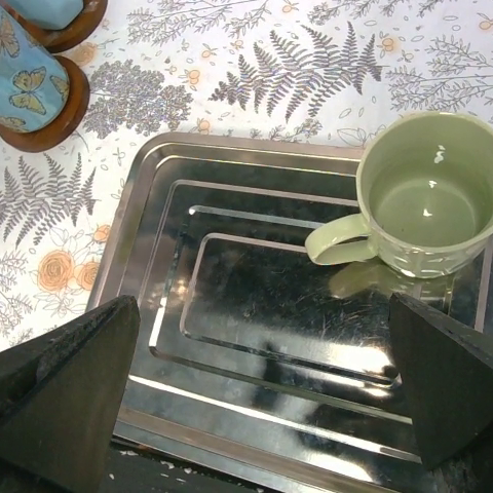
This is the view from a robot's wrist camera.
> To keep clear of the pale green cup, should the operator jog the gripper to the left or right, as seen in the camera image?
left
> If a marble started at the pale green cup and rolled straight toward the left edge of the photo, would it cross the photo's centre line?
yes
